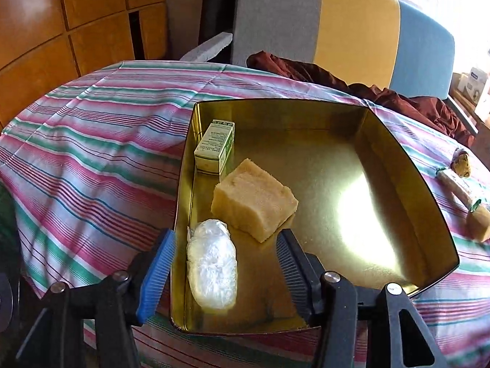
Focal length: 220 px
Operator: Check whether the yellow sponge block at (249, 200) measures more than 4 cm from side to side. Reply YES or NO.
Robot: YES
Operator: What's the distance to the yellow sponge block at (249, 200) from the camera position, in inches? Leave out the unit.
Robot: 7.8
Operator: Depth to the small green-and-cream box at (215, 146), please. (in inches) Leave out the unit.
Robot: 10.2
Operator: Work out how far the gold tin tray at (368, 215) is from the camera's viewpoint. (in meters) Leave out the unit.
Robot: 0.224
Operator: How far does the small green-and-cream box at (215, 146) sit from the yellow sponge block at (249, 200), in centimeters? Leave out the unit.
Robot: 8.9
